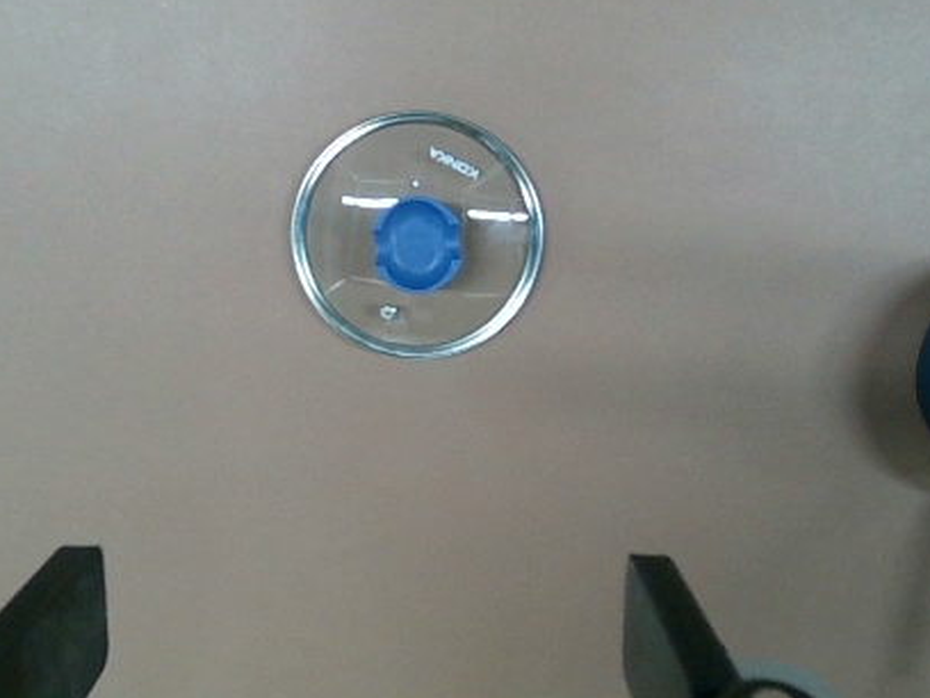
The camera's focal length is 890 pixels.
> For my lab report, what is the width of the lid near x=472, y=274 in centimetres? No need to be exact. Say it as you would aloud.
Seventeen centimetres
